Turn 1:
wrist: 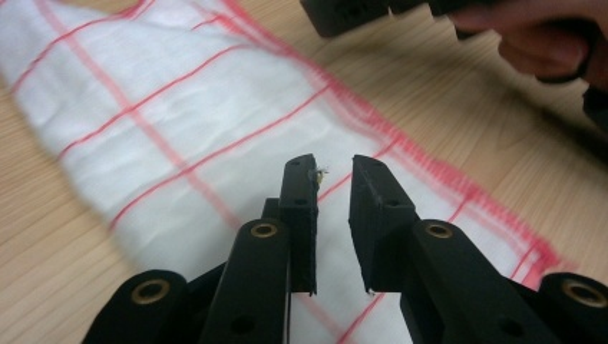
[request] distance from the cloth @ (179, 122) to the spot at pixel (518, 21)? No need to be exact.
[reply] 17 centimeters.
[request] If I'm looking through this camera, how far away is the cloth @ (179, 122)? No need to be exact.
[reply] 15 centimeters.
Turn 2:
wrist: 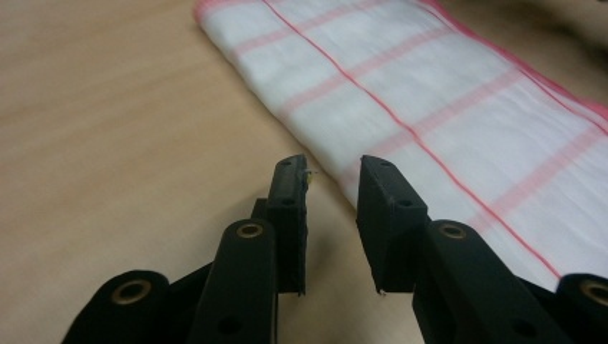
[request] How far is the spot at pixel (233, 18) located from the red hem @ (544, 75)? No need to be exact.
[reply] 19 centimeters.
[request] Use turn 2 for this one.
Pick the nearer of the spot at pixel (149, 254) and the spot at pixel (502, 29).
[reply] The spot at pixel (149, 254).
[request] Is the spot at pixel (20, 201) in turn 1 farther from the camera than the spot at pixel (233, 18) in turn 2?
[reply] No.
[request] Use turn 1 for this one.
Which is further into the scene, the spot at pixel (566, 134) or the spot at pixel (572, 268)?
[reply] The spot at pixel (566, 134).
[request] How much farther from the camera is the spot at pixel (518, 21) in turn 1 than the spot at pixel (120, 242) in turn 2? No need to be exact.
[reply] 2 centimeters.
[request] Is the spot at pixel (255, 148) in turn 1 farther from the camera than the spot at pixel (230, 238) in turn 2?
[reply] Yes.
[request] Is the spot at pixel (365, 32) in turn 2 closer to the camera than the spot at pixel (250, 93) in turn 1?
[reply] No.
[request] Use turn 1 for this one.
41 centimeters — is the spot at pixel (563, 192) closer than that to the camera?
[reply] Yes.
